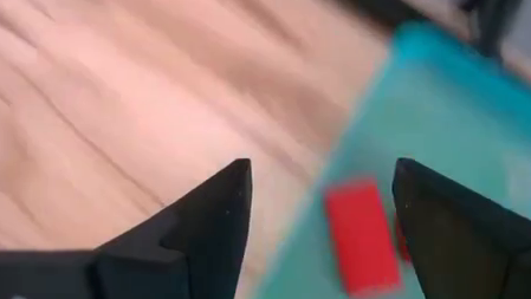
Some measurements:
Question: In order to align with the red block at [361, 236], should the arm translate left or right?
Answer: Right.

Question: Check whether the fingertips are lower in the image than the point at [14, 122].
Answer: Yes.

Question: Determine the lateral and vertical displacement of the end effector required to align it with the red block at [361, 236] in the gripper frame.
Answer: 30 mm right, then 83 mm down.

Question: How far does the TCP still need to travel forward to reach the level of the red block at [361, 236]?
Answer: Roughly 78 mm.

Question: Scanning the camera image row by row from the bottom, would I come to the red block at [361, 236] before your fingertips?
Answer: Yes.

